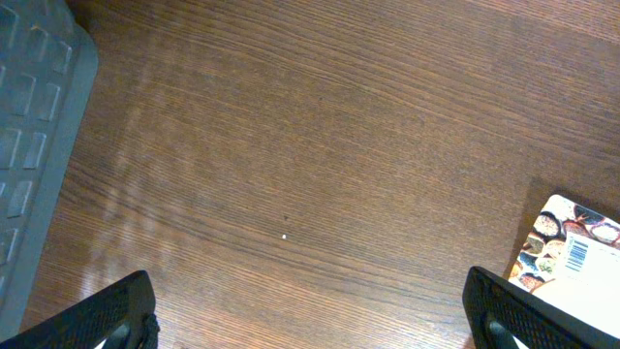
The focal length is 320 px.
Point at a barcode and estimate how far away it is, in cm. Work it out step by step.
Pixel: (579, 247)
Endpoints: (573, 269), (581, 242)
Apparent size = √((581 - 573)² + (269 - 242)²) = 28 px
Actual size ≈ 2.4 cm
Depth = focal length × actual size / apparent size = 320 × 2.4 / 28 = 27.4 cm
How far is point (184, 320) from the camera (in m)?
0.272
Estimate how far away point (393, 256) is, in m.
0.270
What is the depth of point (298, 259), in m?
0.272
